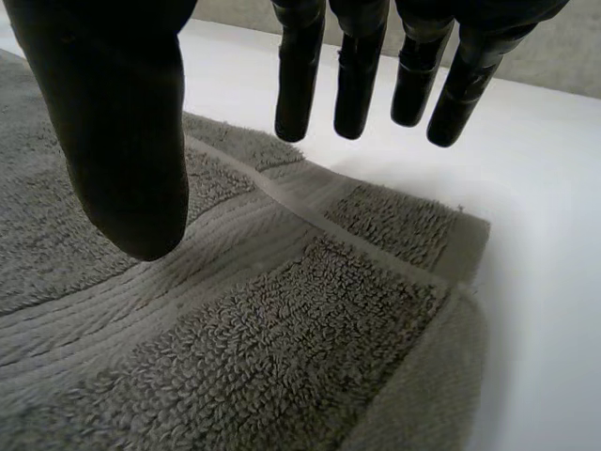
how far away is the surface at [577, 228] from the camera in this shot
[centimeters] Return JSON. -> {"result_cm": 27.1}
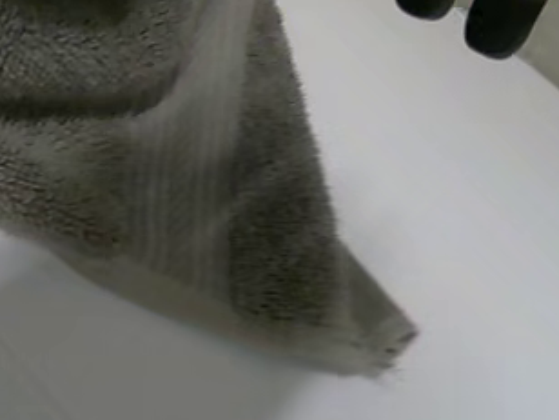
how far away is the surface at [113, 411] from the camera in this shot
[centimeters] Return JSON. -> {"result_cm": 28.0}
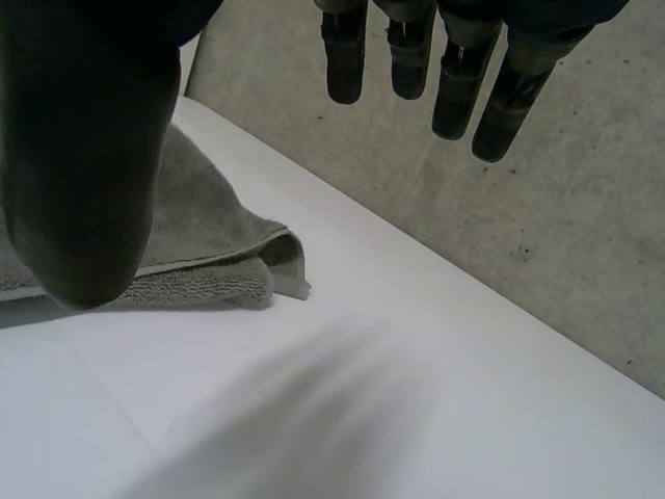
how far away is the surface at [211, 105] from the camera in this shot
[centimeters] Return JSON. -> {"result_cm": 90.8}
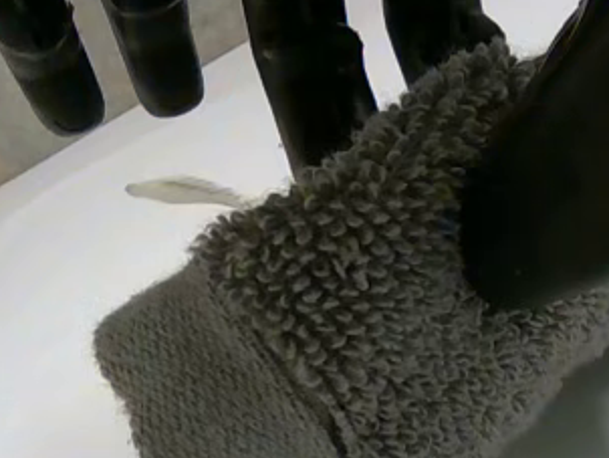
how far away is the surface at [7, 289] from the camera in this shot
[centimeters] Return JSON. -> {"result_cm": 45.6}
